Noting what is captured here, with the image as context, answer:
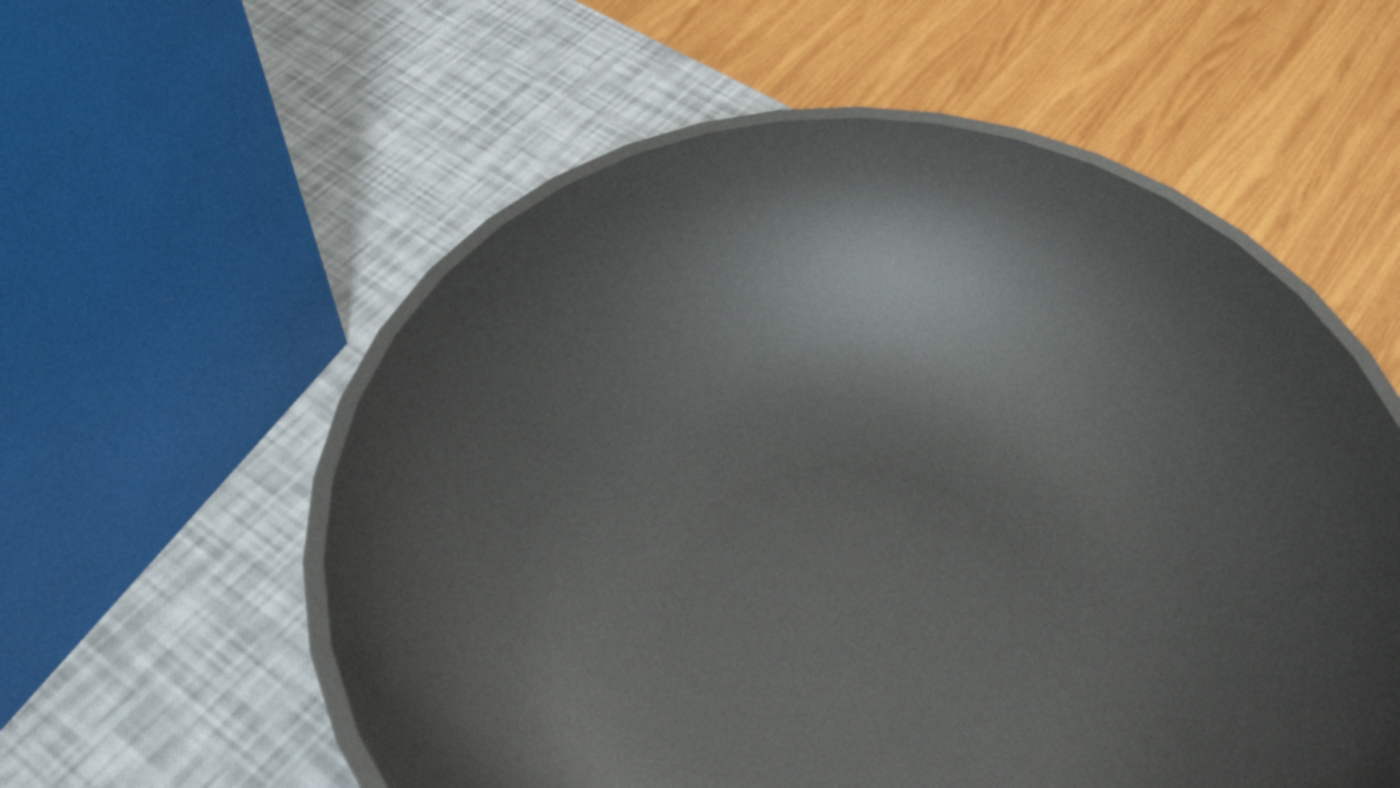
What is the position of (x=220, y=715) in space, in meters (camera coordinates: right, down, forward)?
(-0.081, 0.054, 0.249)

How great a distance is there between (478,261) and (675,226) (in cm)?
4.1

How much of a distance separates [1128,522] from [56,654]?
187mm

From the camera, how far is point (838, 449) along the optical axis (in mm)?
276

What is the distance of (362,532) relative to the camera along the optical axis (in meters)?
0.23

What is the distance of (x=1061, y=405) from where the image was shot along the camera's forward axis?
0.27 m

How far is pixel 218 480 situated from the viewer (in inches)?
10.87

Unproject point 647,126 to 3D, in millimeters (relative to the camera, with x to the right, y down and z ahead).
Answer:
(-12, -61, 336)

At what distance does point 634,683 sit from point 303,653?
5.8 cm

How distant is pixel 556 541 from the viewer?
0.26 metres

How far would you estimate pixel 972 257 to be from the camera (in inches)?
10.99

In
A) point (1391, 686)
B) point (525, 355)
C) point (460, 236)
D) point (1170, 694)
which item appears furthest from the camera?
point (460, 236)

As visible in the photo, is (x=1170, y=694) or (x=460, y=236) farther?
(x=460, y=236)

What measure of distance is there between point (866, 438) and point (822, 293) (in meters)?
0.03

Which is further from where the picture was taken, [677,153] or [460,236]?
[460,236]

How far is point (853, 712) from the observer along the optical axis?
244 mm

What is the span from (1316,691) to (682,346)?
0.405ft

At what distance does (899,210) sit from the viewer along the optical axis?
0.28 meters

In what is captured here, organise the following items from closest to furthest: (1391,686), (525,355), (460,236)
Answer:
(1391,686) < (525,355) < (460,236)

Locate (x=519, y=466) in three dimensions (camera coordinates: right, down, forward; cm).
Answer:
(-3.2, 1.3, 26.0)

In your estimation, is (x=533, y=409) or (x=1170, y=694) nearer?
(x=1170, y=694)

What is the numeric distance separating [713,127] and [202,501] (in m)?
0.12

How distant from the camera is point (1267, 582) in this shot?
24.3 cm
